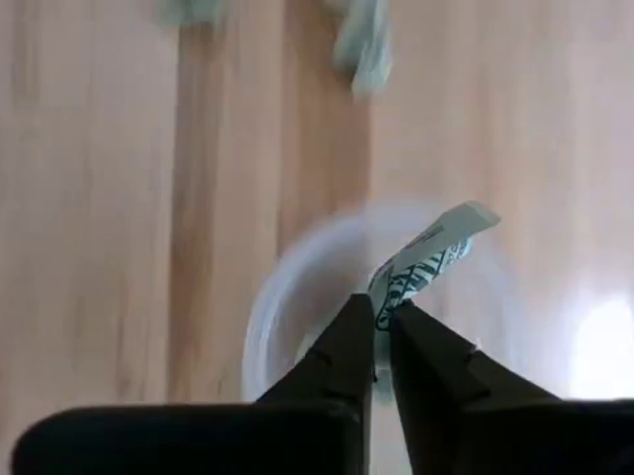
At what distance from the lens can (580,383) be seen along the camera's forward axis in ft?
0.768

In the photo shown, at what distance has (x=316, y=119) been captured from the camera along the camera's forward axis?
196mm

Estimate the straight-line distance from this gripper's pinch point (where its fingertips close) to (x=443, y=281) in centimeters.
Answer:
11.4

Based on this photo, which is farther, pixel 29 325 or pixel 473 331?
pixel 473 331

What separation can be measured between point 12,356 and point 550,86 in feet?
0.945

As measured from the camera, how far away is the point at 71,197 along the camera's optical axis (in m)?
0.168

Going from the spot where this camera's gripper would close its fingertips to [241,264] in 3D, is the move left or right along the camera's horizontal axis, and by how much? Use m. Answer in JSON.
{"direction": "left", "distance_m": 0.049}

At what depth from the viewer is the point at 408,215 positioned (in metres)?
0.208

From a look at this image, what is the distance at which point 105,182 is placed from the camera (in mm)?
171

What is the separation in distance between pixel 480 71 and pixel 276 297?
16.0 cm

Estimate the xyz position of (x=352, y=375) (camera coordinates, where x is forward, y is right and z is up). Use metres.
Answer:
(0.065, 0.005, -0.021)

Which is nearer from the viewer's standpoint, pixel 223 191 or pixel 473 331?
pixel 223 191

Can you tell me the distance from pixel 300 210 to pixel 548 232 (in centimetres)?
14.4

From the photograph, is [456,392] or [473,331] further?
[473,331]

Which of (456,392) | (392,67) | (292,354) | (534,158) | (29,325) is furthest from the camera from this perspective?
(534,158)

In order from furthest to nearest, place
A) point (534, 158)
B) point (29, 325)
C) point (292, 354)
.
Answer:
point (534, 158)
point (292, 354)
point (29, 325)

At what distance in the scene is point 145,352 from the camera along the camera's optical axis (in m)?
0.173

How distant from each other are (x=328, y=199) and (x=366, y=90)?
0.057 meters

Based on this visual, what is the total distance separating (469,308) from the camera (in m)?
0.216

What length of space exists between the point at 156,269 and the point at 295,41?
0.386 feet

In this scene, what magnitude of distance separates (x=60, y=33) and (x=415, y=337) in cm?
17.7

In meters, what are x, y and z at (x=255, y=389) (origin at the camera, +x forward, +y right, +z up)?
(0.184, -0.026, -0.065)

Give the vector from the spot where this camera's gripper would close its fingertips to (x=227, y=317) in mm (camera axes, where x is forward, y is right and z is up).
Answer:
(74, -55, -15)

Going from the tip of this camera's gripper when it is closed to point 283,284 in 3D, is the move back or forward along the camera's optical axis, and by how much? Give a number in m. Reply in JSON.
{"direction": "forward", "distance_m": 0.081}

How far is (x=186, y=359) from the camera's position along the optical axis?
0.580 ft

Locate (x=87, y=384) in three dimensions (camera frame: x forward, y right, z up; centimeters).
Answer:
(16.6, -8.7, -5.6)

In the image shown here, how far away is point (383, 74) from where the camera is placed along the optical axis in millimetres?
206
